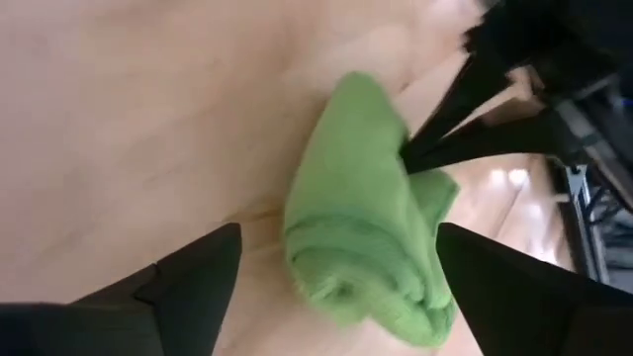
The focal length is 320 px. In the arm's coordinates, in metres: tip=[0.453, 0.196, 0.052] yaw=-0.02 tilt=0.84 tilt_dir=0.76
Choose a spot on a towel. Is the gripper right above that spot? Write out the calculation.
Towel: at (361, 237)
Where the gripper would land: (290, 235)
Gap right in the image ≈ 0.024 m
Gap up in the image ≈ -0.001 m
Image right, in the arm's axes = (cos(yaw), sin(yaw)) = (cos(-0.02), sin(-0.02)) = (1.000, -0.020)
Image up, in the arm's axes = (-sin(yaw), cos(yaw)) = (0.020, 1.000)
Move = gap right × image right + gap up × image up = 0.024 × (1.000, -0.020) + (-0.001) × (0.020, 1.000) = (0.024, -0.001) m
New position = tip + move = (0.453, 0.196) + (0.024, -0.001) = (0.477, 0.195) m
Length of the move = √(0.024² + (-0.001)²) = 0.024 m
Lined up (within 0.02 m)? 0.024 ≥ 0.02, so no
